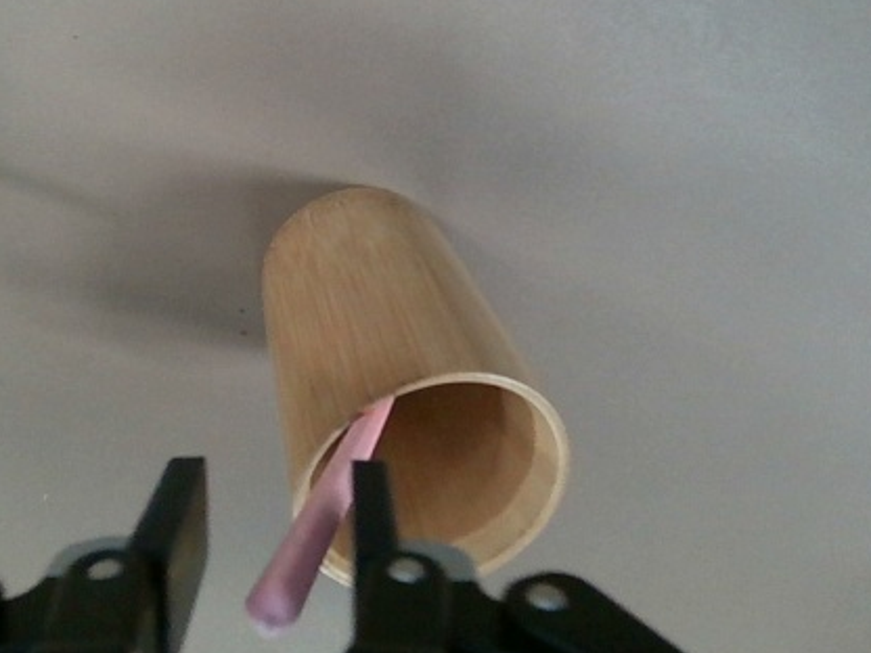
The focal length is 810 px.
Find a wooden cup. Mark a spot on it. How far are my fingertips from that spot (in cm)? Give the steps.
Where the fingertips would meet: at (282, 507), depth: about 16.4 cm
Wooden cup: at (375, 312), depth: about 24.6 cm
Forward = object depth - fingertip depth = 24.6 - 16.4 = 8.2 cm
Right of the fingertips: about 2.3 cm
Down from the fingertips: about -2.9 cm
Distance = sqrt(forward^2 + right^2 + down^2) = sqrt(8.2^2 + 2.3^2 + (-2.9)^2) = 9.0 cm
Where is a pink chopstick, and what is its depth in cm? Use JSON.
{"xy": [277, 597], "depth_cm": 12.6}
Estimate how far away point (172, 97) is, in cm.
29.6
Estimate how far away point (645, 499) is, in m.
0.426
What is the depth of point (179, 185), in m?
0.311
